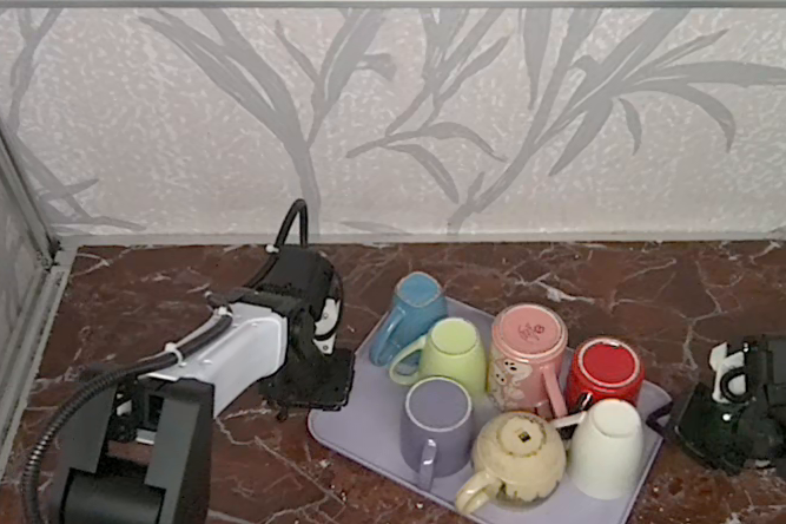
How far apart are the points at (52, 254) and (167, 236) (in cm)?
16.4
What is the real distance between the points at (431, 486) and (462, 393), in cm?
10.9
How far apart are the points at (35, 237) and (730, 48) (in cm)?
96.4
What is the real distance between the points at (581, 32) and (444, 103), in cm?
19.1
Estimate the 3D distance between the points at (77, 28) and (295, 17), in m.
0.259
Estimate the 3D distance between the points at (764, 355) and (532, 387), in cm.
25.7
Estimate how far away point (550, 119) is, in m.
1.140
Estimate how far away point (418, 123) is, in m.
1.139
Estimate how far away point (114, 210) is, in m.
1.244
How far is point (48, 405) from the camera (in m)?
1.075
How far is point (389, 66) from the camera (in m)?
1.072
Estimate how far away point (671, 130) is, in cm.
115.5
